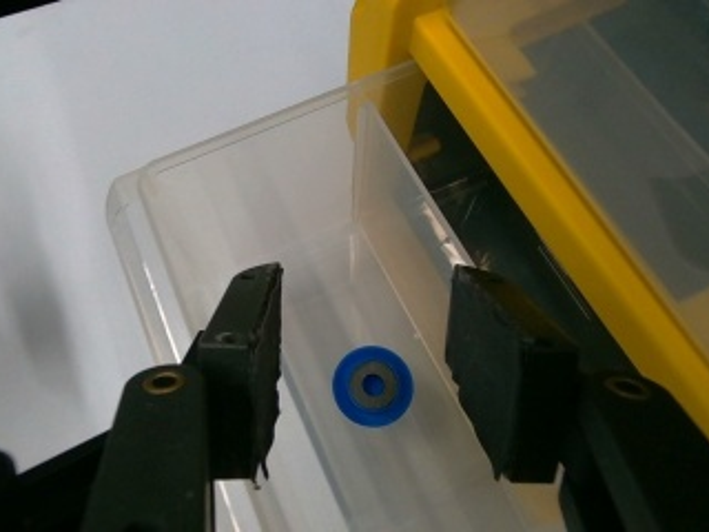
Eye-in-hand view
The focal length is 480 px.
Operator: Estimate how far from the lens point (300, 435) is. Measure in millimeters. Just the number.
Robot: 200
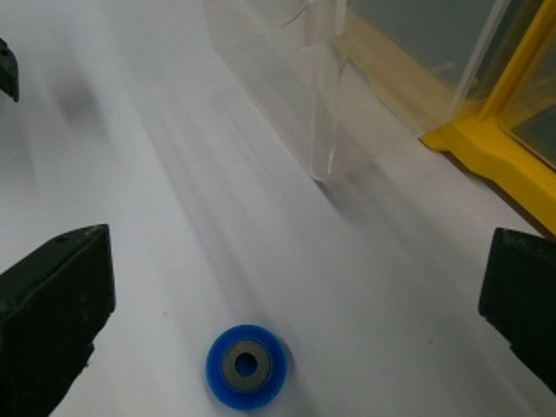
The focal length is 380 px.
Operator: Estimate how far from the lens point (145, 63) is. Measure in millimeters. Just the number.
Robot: 246
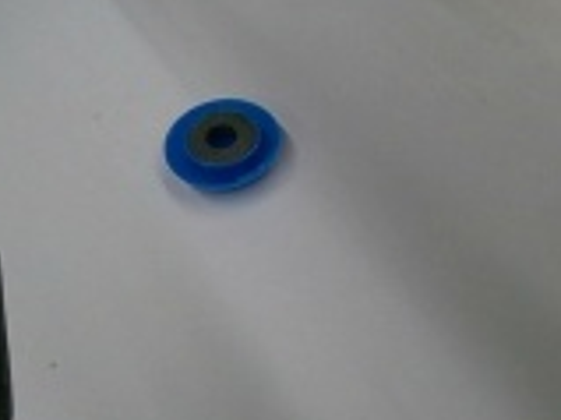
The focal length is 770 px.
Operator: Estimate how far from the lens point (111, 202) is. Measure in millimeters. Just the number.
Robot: 195
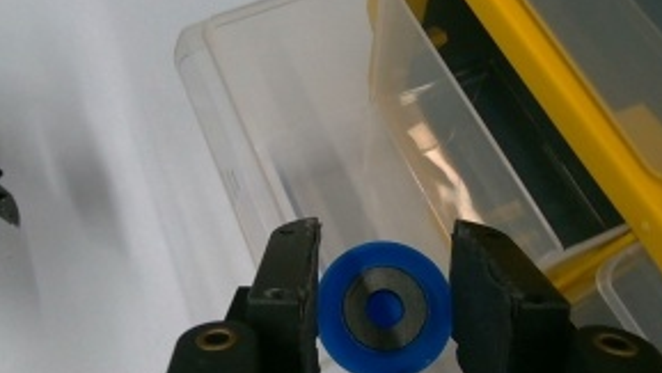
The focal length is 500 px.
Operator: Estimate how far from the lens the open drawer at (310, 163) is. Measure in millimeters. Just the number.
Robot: 266
